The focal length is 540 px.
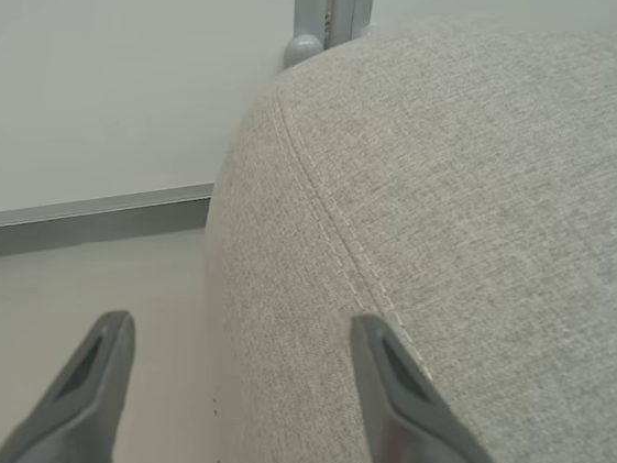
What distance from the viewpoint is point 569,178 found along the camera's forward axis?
0.184 metres

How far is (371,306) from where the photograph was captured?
174mm

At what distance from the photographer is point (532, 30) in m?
0.273

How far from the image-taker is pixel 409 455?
80mm

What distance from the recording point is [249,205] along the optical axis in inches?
10.19

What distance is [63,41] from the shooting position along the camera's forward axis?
0.514 metres

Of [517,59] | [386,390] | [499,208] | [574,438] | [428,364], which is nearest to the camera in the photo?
[386,390]

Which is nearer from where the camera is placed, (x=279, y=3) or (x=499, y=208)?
(x=499, y=208)

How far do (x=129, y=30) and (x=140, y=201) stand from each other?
0.191 meters

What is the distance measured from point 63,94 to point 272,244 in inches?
16.45

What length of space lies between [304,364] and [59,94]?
474mm

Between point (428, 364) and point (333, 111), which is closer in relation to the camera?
point (428, 364)

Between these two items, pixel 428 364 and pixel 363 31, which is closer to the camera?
pixel 428 364

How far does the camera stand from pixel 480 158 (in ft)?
0.654

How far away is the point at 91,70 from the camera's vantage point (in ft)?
1.766

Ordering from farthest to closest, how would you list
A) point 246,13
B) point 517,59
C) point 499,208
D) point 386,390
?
point 246,13 → point 517,59 → point 499,208 → point 386,390

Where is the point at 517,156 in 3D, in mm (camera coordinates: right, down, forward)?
(69, -24, 197)

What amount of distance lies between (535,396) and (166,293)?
54.8 centimetres

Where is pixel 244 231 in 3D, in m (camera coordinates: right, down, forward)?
(-0.030, 0.000, 0.252)

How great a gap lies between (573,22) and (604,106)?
0.270ft

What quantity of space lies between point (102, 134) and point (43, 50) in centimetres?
9.9

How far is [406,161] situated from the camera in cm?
21.0

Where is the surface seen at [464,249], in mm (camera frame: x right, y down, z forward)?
(47, 6, 172)
